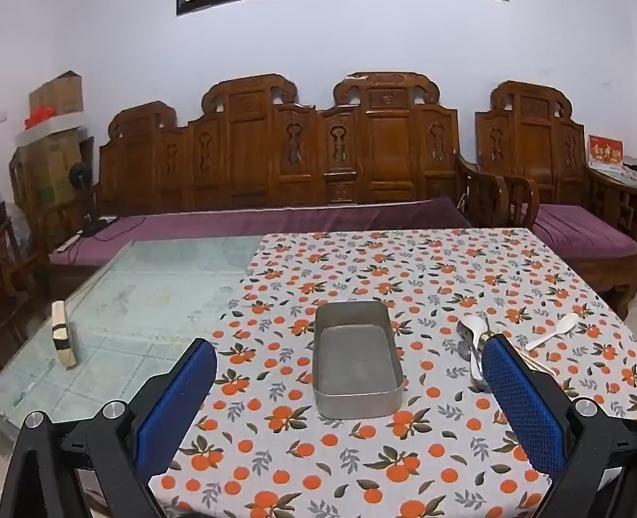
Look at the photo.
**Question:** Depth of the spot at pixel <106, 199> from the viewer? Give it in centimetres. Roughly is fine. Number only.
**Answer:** 175

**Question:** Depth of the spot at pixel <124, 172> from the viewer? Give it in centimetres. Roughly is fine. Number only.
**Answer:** 170

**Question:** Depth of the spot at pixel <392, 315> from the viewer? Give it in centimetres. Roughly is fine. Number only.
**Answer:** 61

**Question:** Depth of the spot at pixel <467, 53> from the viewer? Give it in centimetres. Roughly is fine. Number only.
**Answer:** 131

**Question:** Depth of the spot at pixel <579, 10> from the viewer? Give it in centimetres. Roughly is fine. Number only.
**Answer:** 101

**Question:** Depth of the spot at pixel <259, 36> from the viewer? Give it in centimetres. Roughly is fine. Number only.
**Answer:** 140

